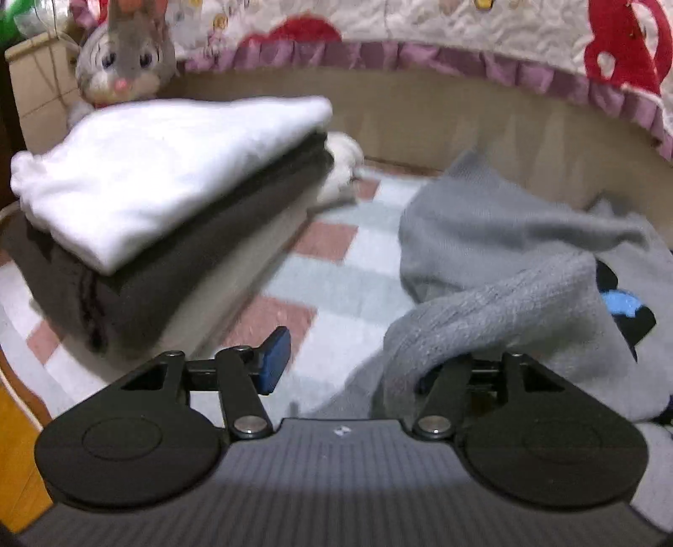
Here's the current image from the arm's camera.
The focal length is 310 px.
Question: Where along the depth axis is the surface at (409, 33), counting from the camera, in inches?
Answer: About 14.0 in.

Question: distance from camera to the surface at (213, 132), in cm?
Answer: Around 24.4 cm.

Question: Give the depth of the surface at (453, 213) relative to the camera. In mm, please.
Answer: That's 361 mm.

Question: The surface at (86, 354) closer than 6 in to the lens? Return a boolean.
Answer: False

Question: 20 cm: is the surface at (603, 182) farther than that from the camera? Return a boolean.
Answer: True

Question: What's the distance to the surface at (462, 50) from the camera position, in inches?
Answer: Roughly 13.6 in.

